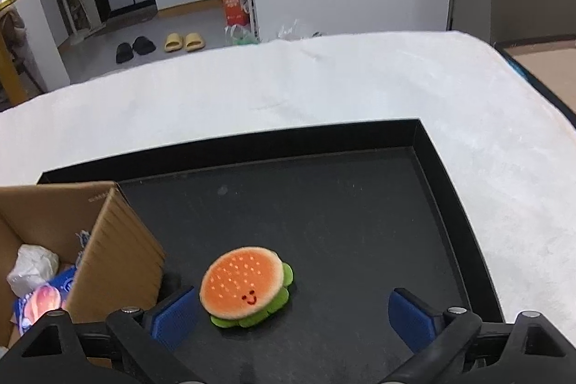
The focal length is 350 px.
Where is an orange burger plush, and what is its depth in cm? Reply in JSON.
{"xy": [245, 285], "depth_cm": 21.0}
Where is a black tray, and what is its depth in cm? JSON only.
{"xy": [376, 204], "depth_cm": 28.2}
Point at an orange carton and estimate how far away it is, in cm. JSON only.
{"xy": [236, 3], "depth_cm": 177.3}
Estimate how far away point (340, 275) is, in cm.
24.5
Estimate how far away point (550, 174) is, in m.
0.288
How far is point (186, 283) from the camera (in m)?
0.250
